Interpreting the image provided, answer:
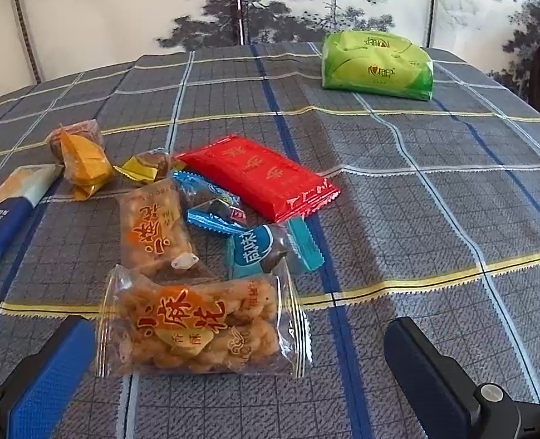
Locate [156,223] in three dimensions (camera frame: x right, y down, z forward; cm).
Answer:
(-6.8, 0.2, 19.7)

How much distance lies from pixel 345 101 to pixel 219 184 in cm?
20.3

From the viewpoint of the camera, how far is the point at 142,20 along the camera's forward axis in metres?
0.60

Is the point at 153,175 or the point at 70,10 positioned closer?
the point at 153,175

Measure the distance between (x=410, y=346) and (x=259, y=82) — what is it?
0.39 meters

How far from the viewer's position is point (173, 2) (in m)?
0.59

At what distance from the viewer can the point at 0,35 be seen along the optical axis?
53.3 centimetres

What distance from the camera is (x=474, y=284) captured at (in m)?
0.18

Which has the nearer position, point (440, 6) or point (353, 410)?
point (353, 410)

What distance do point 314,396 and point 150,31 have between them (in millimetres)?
738

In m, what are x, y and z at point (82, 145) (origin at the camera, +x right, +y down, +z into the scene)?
(-0.145, -0.058, 0.233)

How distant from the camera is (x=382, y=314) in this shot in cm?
16.8

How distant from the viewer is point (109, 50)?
637 millimetres

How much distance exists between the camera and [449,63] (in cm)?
51.6

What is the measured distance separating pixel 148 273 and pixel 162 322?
4.4cm

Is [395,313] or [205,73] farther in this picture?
[205,73]

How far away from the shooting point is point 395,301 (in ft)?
0.57

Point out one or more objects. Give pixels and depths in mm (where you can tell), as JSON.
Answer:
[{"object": "clear fried-twist bag", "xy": [204, 328]}, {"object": "red packet", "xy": [255, 175], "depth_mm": 235}]
